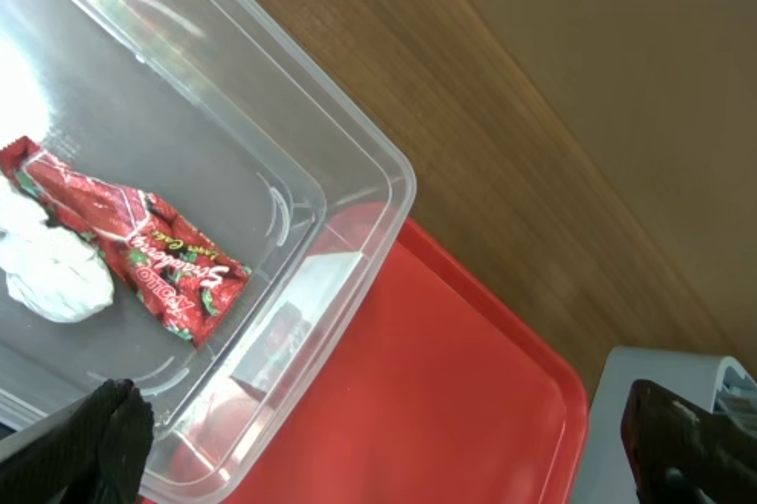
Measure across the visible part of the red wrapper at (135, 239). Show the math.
Actual size: about 13.5 cm
Edges: (16, 141), (225, 313)
Size in the image = sqrt((225 - 16)^2 + (313 - 141)^2) = 271 px
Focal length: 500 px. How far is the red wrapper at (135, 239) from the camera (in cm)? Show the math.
Depth = focal length * actual size / size in the image = 500 * 13.5 / 271 = 24.9 cm
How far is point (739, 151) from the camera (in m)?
0.46
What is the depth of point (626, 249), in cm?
54.3
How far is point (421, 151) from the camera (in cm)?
40.7
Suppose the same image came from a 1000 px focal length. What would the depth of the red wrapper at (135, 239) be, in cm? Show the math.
Depth = focal length * actual size / size in the image = 1000 * 13.5 / 271 = 49.8 cm
